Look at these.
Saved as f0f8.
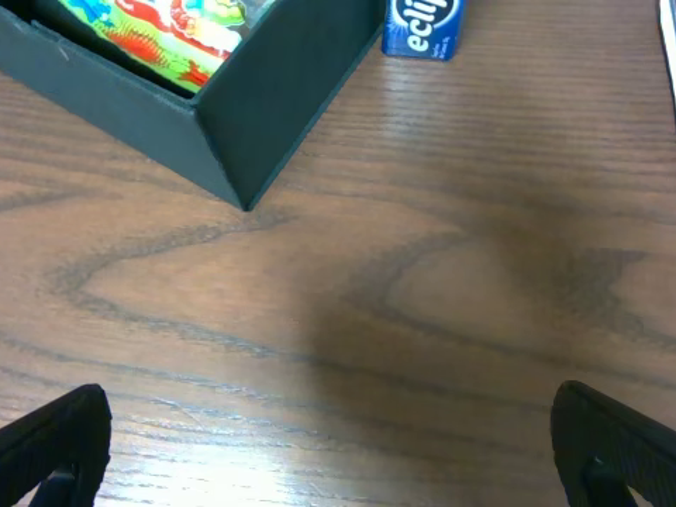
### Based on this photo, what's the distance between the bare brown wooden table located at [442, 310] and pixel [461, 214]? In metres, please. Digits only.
0.046

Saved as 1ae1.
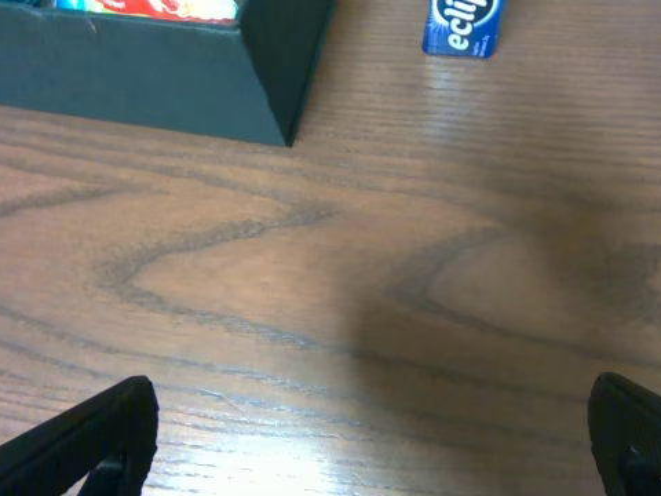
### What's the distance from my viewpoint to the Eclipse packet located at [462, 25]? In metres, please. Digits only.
0.221

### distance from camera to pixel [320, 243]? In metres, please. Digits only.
0.212

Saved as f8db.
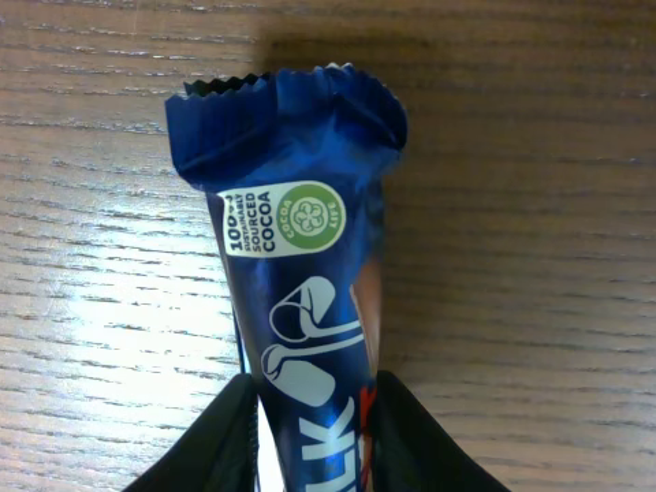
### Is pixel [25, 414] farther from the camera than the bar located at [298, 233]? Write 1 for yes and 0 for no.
1

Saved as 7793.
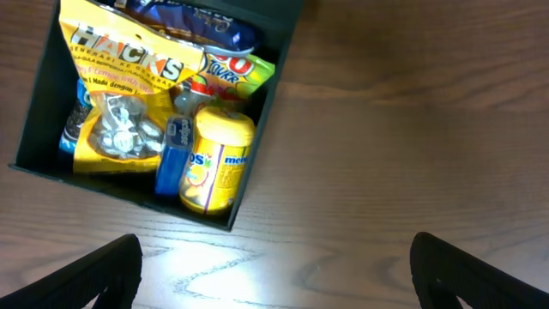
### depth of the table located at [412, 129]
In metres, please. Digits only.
0.325

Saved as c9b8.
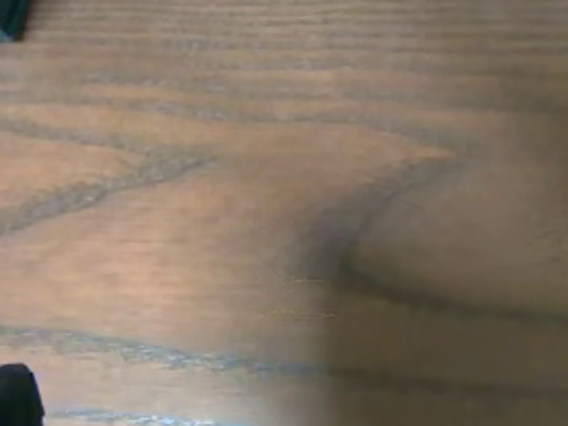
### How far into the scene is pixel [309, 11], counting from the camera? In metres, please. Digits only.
0.235

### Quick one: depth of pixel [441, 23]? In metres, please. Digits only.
0.226

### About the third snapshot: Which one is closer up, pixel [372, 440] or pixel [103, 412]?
pixel [372, 440]

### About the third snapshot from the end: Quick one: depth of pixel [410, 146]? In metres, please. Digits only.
0.085

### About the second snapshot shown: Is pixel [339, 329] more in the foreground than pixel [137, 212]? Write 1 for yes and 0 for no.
1

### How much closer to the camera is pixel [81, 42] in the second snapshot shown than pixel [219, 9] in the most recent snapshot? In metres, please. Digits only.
0.049

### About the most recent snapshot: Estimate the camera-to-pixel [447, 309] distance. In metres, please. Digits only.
0.196

